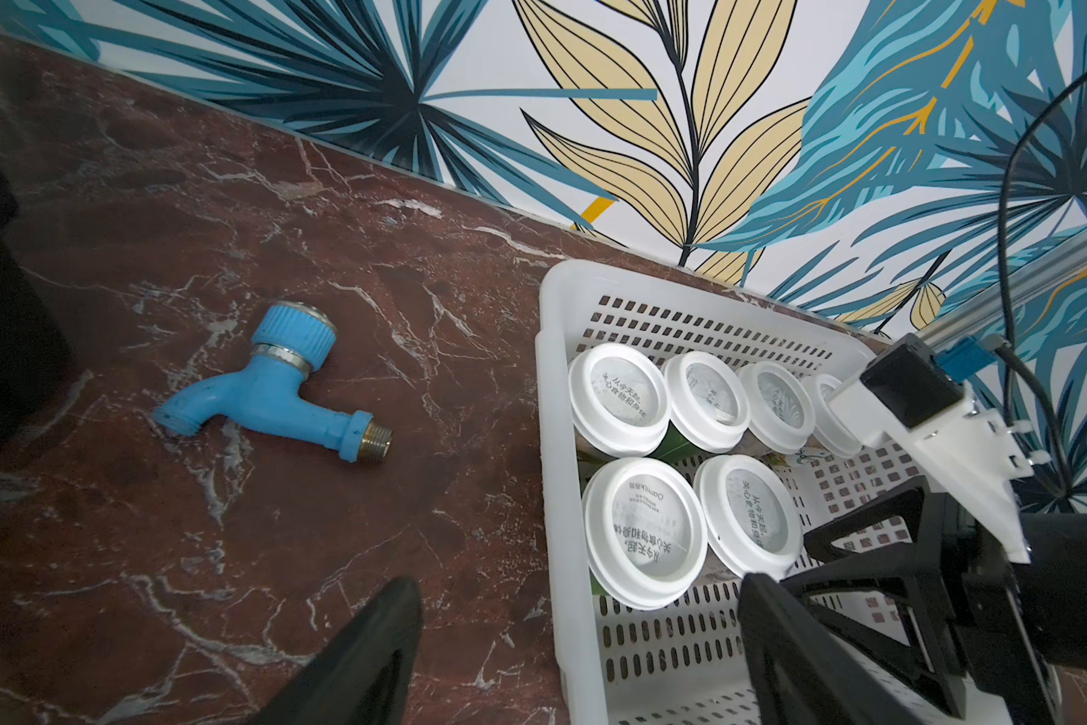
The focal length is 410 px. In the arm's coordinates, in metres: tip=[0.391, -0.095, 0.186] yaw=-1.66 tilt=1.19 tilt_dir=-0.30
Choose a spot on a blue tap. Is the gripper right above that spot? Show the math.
Blue tap: pixel (270, 403)
Where the gripper would land: (432, 653)
Gap right in the image ≈ -0.112 m
Gap up in the image ≈ 0.100 m
Image right, in the arm's axes = (cos(yaw), sin(yaw)) = (cos(-1.66), sin(-1.66)) = (-0.089, -0.996)
Image up, in the arm's axes = (-sin(yaw), cos(yaw)) = (0.996, -0.089)
Move = gap right * image right + gap up * image up = -0.112 * (-0.089, -0.996) + 0.100 * (0.996, -0.089) = (0.110, 0.103) m
Goal = tip + move = (0.391, -0.095) + (0.110, 0.103) = (0.501, 0.008) m
Length of the move = sqrt(0.110^2 + 0.103^2) = 0.151 m
Lined up (within 0.02 m)? 0.151 >= 0.02, so no
